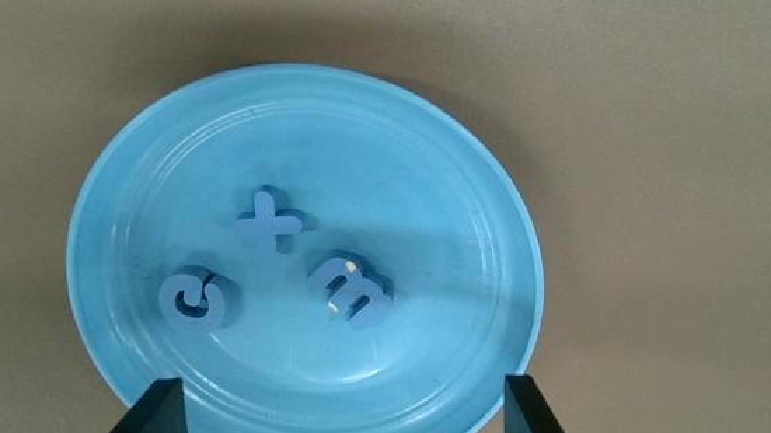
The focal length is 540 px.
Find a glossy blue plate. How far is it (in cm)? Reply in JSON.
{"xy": [491, 208], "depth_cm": 22.1}
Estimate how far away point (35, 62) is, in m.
0.22
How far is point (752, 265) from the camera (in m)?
0.24
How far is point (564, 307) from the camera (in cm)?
24.9
